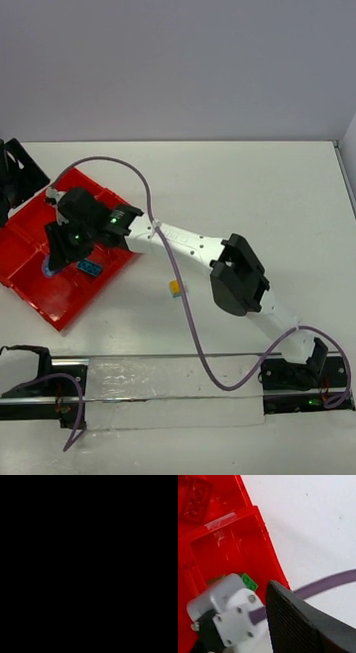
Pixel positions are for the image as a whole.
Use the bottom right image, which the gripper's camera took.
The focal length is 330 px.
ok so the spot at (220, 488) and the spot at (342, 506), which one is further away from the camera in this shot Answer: the spot at (342, 506)
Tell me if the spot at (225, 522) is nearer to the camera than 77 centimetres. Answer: yep
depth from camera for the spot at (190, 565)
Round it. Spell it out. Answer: thirty-eight centimetres
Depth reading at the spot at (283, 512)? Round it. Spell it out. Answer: fifty-six centimetres
